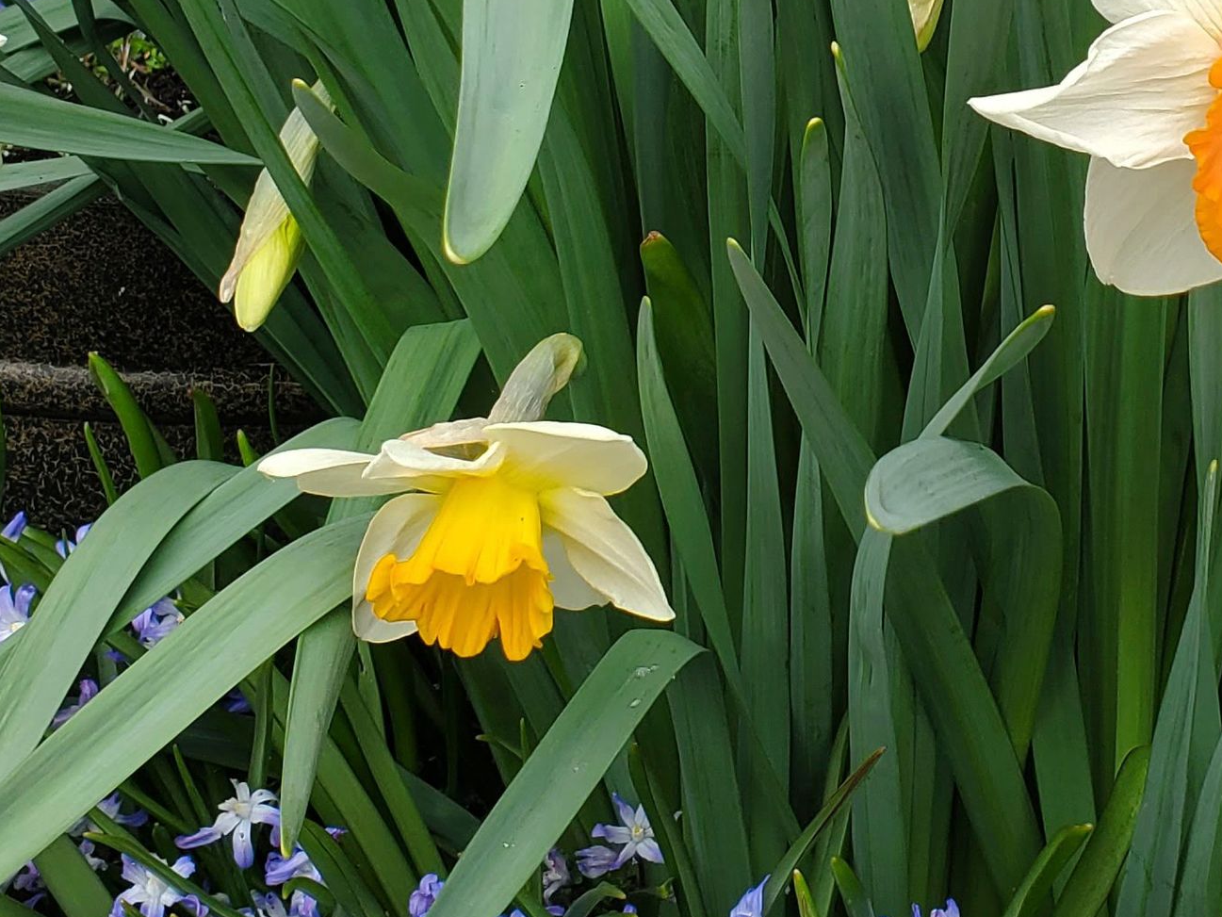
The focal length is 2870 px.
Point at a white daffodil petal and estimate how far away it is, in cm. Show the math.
Position in the image: (1121, 92)
Endpoints: (985, 118), (1212, 64)
Size in the image = √((1212 − 985)² + (118 − 64)²) = 233 px
Physical size ≈ 3.7 cm
Distance from the camera = focal length × physical size ÷ size in the image = 2870 × 3.7 ÷ 233 = 45.6 cm
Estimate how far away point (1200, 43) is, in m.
0.46
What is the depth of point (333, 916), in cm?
59.4
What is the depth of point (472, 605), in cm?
50.6
